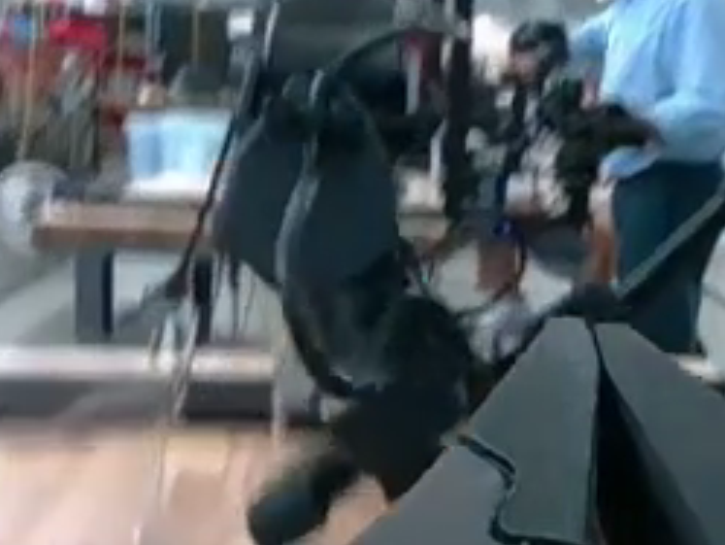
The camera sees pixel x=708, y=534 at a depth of 6 centimetres.
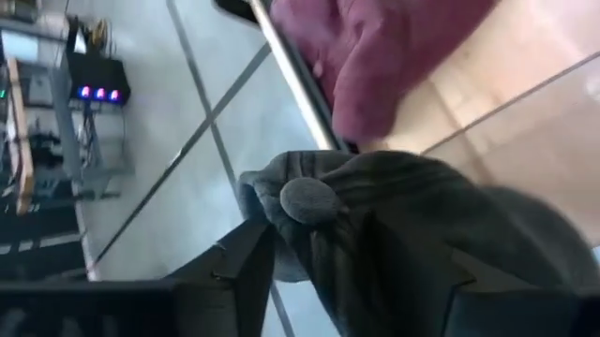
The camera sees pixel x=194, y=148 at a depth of 227 centimetres.
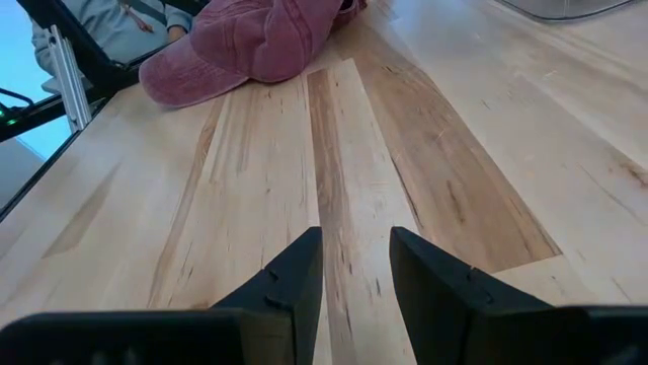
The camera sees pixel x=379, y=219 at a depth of 15 centimetres.
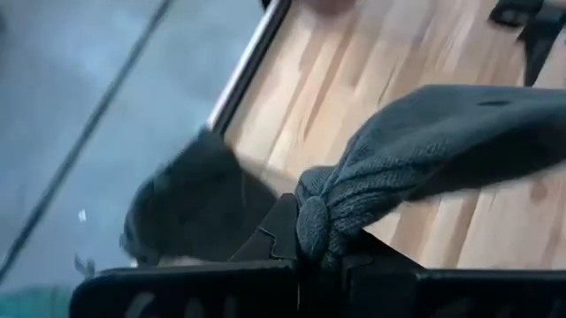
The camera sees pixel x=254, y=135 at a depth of 51 centimetres.
